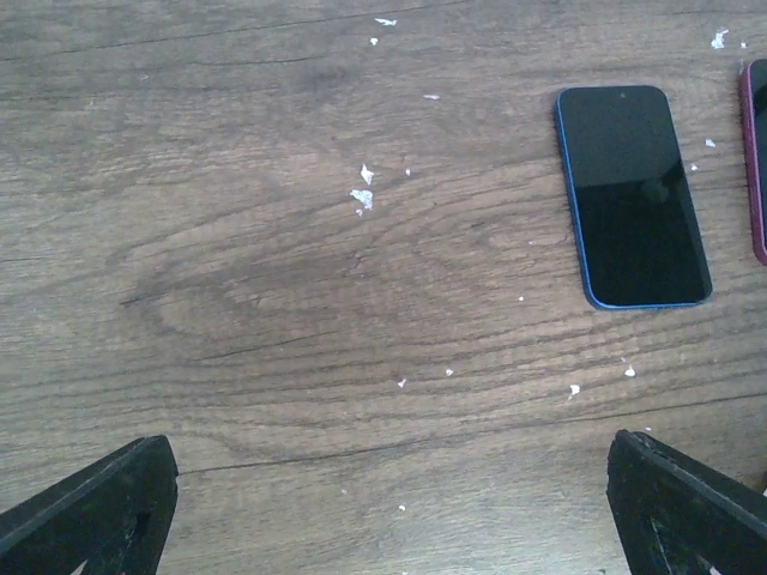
<question>What 3D move, in the hand's own frame, puts the fingertips on the pink-cased phone?</question>
<answer>Right 23.6 centimeters, up 6.7 centimeters and forward 26.4 centimeters</answer>
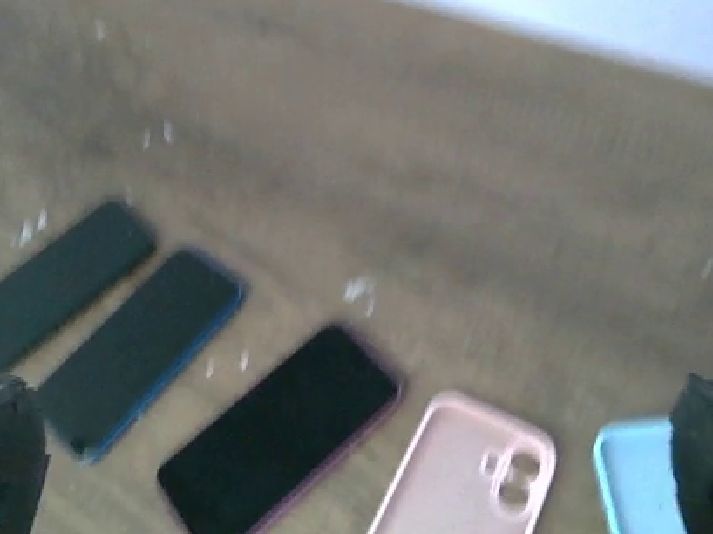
<question>What 3D move, in the hand's own frame, puts the fingertips on the phone case at column 454, row 522?</question>
<answer>Right 5.3 centimeters, down 25.5 centimeters and forward 18.2 centimeters</answer>
